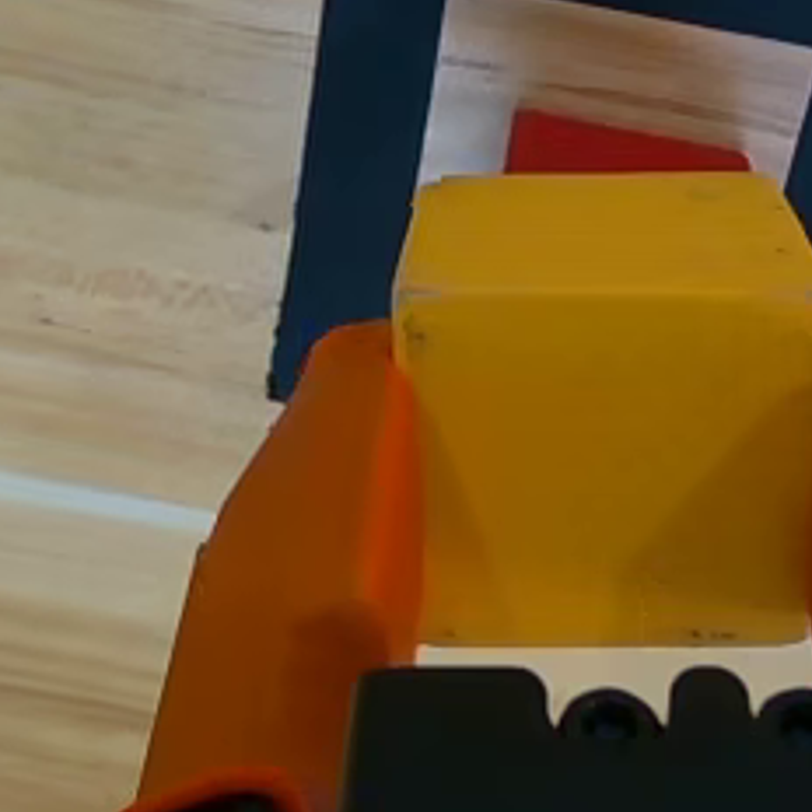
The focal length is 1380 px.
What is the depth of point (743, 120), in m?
0.231
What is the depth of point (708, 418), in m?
0.132
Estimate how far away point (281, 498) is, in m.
0.113
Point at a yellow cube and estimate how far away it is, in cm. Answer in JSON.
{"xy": [610, 334], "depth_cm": 12.8}
